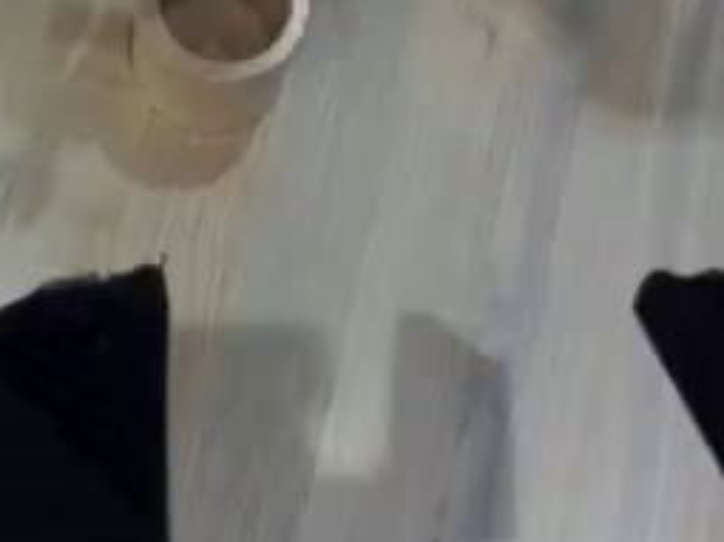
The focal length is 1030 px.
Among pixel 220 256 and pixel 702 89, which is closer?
pixel 220 256

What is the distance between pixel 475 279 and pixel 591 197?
0.187 ft

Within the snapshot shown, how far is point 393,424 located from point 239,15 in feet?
0.519

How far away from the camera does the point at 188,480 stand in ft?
1.180

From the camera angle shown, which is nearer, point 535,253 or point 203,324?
point 203,324

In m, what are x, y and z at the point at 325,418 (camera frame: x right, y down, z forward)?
(-0.014, 0.052, 0.375)

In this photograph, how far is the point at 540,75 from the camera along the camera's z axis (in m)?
0.418

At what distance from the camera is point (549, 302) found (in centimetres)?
40.3

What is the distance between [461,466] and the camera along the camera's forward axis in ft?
1.261

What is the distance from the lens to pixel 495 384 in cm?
39.3

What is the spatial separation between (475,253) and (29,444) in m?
0.270

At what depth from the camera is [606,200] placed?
0.416 metres

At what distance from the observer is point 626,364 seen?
406mm

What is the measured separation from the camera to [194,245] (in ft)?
1.226

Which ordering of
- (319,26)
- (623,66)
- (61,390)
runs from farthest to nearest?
(623,66)
(319,26)
(61,390)

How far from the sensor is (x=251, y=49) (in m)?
0.380

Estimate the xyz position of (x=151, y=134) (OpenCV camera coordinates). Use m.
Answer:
(-0.078, -0.051, 0.377)

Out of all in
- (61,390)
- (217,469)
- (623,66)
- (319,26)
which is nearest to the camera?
(61,390)

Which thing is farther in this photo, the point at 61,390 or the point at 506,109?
the point at 506,109

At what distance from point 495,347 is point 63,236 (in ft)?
0.534

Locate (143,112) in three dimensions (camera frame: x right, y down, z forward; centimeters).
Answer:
(-8.1, -5.9, 37.7)

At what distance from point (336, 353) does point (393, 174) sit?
0.071 metres

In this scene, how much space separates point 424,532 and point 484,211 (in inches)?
4.69
